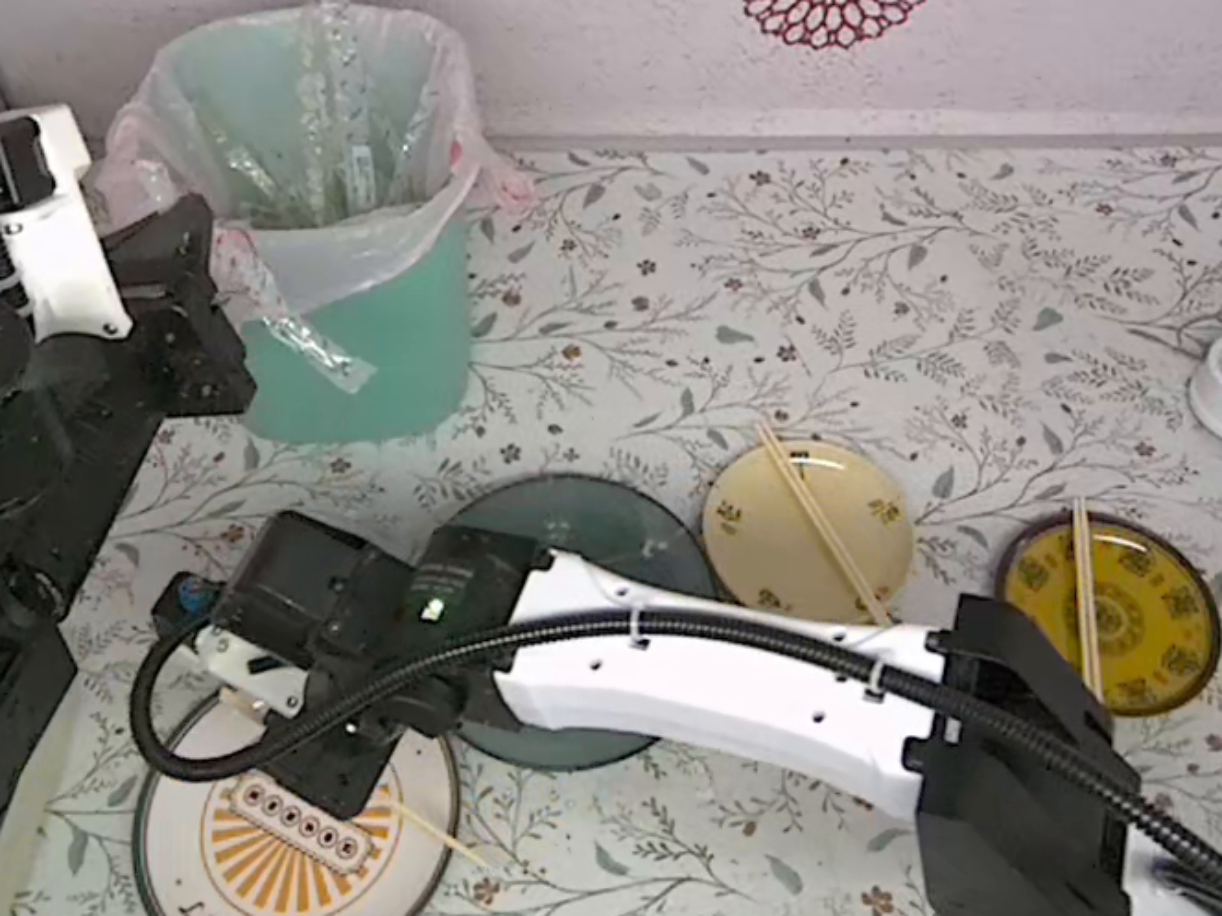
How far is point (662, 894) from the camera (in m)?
0.837
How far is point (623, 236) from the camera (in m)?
1.178
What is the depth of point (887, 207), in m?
1.197
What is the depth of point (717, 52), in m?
1.216
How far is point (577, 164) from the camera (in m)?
1.233
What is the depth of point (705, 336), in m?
1.111
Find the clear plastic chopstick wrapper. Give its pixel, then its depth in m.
(343, 367), 0.667 m
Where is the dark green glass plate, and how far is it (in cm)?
(605, 524), 98.7 cm
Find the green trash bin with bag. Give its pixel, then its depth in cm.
(340, 166), 93.1 cm
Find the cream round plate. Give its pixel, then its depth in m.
(763, 548), 0.971 m
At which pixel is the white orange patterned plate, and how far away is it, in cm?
(246, 869), 83.9 cm
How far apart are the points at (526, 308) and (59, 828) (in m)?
0.501
